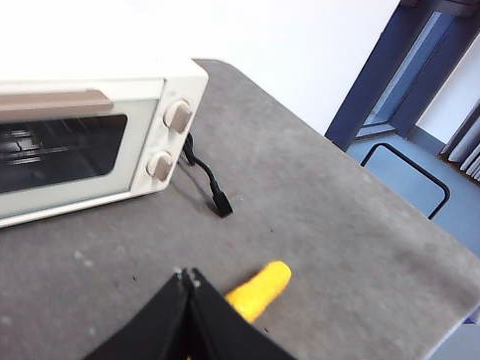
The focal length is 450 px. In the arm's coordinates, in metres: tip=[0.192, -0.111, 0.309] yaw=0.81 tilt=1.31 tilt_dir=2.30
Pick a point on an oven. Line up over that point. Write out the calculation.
Oven: pixel (22, 143)
Where the gripper would land: below the image
Offset right in the image ≈ -0.115 m
Offset up in the image ≈ 0.290 m
Image right, in the arm's axes = (cos(yaw), sin(yaw)) = (cos(0.81), sin(0.81)) = (0.689, 0.724)
Image up, in the arm's axes = (-sin(yaw), cos(yaw)) = (-0.724, 0.689)
Move = offset right × image right + offset up × image up = -0.115 × (0.689, 0.724) + 0.290 × (-0.724, 0.689) = (-0.289, 0.117) m
New position = tip + move = (0.192, -0.111) + (-0.289, 0.117) = (-0.097, 0.006) m
Length of the move = √((-0.289)² + 0.117²) = 0.312 m
Lined up already (within 0.02 m)? 0.312 ≥ 0.02, so no
